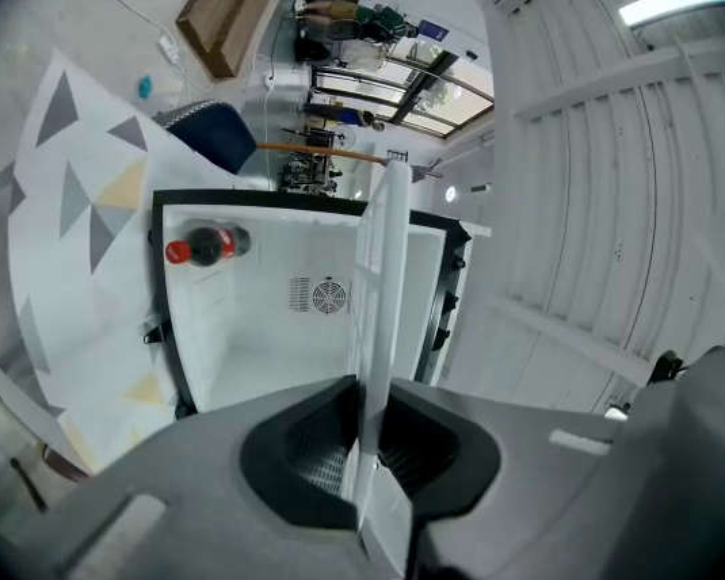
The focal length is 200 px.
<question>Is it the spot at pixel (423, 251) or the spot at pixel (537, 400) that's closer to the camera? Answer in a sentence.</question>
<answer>The spot at pixel (423, 251) is nearer.</answer>
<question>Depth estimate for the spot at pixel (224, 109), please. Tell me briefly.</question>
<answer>Approximately 31.7 centimeters.</answer>
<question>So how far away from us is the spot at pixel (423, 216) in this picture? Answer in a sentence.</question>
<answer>That's 28.3 centimeters.</answer>
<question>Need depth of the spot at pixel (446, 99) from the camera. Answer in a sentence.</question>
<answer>I'd estimate 335.0 centimeters.</answer>
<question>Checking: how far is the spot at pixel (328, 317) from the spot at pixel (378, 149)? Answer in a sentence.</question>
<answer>They're about 667.5 centimeters apart.</answer>
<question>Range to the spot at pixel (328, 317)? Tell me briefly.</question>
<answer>Roughly 53.0 centimeters.</answer>
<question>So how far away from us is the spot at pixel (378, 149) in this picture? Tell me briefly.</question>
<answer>Approximately 550.6 centimeters.</answer>
